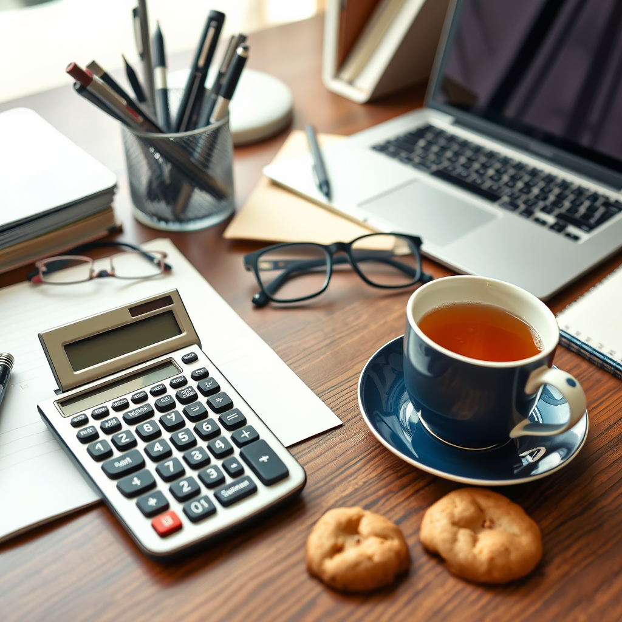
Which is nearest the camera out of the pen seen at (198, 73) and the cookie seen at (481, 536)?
cookie
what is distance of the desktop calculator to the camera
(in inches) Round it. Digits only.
23
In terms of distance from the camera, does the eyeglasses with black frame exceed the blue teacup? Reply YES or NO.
YES
